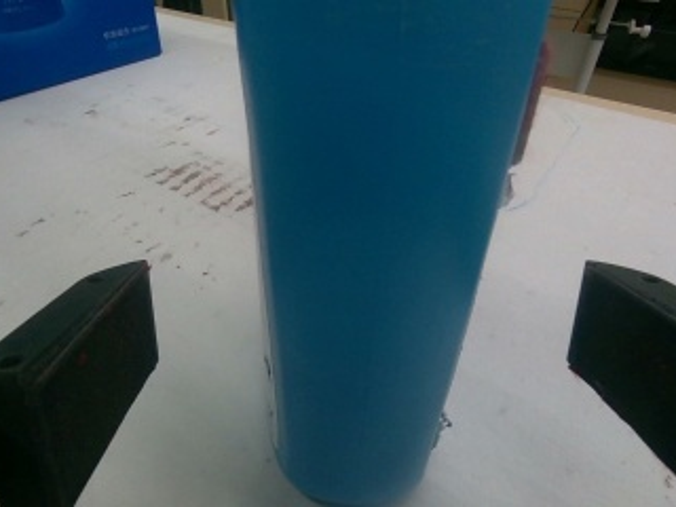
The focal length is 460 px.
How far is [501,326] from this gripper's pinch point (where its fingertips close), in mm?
127

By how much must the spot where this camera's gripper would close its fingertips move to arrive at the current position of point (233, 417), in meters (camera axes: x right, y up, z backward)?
(-0.044, -0.054, -0.060)

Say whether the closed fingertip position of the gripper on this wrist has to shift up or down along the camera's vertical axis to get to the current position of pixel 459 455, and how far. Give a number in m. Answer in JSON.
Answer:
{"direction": "down", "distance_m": 0.064}

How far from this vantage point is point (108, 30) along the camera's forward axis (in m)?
0.454

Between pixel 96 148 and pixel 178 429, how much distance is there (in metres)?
0.240

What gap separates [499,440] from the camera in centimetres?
17.2

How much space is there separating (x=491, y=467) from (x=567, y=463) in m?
0.028

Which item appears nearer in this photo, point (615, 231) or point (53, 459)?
point (53, 459)

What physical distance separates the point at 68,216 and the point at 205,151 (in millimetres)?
106

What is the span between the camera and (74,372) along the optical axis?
0.065 metres

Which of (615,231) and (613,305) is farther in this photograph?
(615,231)

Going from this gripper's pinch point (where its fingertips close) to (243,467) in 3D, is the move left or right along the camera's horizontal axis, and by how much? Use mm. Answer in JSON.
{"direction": "left", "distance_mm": 37}

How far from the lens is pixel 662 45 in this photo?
6.363 feet

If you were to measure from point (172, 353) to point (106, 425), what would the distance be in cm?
12.3

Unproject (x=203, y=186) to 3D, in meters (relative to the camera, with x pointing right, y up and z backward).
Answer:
(-0.086, 0.042, -0.289)

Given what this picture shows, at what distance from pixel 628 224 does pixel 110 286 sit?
295 millimetres

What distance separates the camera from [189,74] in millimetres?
451

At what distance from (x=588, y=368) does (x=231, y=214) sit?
0.700ft

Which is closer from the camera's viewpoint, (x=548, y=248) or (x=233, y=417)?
(x=233, y=417)

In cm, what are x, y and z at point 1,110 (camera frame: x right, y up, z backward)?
(-28.6, 12.1, -37.4)

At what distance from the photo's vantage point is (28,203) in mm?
268

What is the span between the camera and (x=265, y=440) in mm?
167

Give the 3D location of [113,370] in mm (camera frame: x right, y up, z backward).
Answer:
(-39, -20, -77)

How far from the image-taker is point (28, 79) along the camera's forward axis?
0.404 metres

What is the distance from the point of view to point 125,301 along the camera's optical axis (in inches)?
3.17

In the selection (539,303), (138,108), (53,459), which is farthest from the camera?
(138,108)

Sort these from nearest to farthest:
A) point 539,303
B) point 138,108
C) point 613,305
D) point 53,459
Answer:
point 53,459
point 613,305
point 539,303
point 138,108
